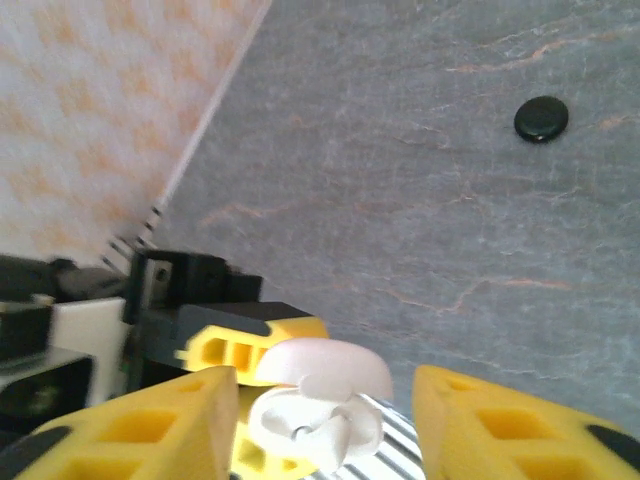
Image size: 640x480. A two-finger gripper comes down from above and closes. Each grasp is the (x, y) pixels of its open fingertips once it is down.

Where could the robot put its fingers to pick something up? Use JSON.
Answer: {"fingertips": [[504, 126], [579, 119]]}

